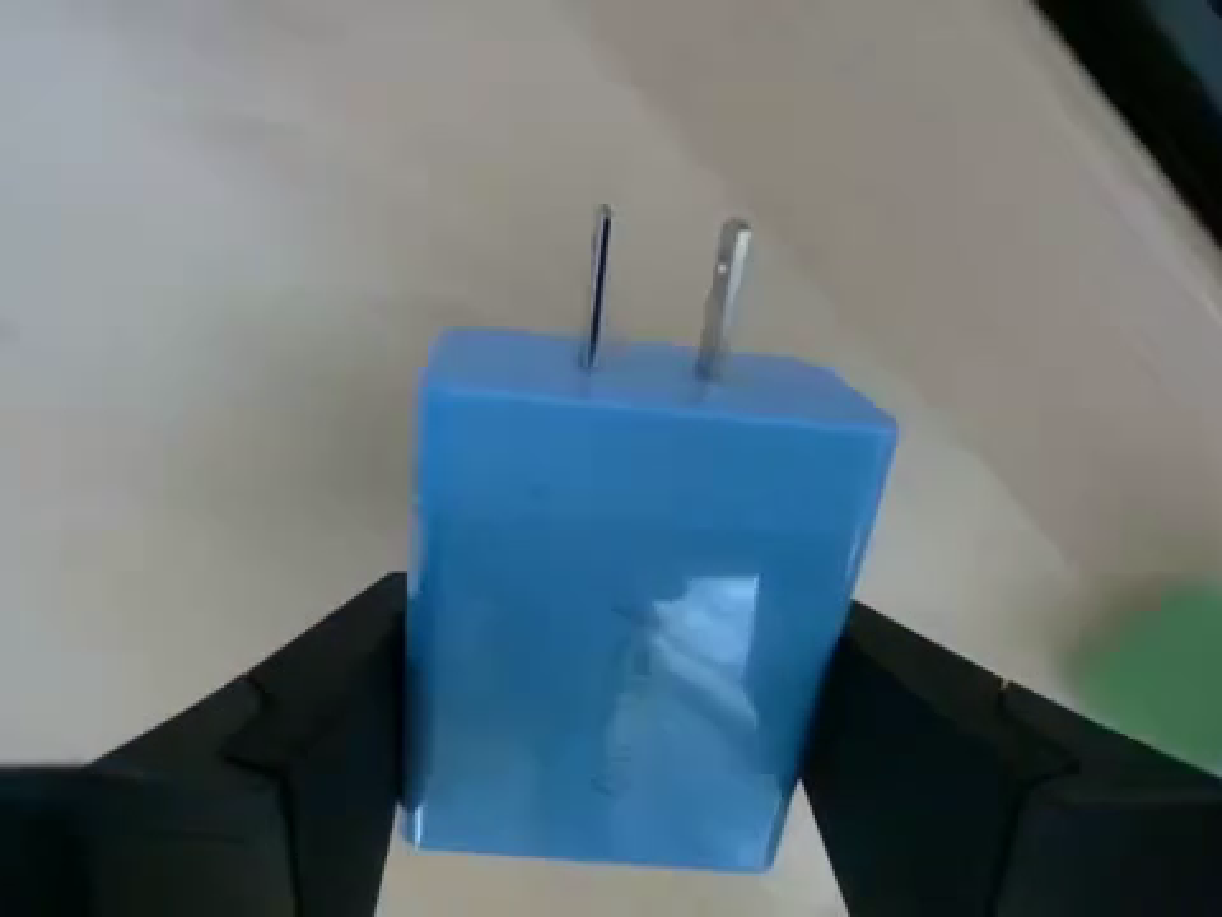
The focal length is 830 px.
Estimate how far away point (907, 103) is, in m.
0.120
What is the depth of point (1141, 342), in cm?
13.1
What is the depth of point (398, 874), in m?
0.154
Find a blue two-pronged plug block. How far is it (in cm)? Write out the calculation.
Location: (635, 592)
Endpoints: (416, 522), (863, 554)
Span in the image = √((863 − 416)² + (554 − 522)²) = 448 px
Physical span ≈ 4.3 cm
Distance = focal length × physical span / span in the image = 830 × 4.3 / 448 = 8.0 cm
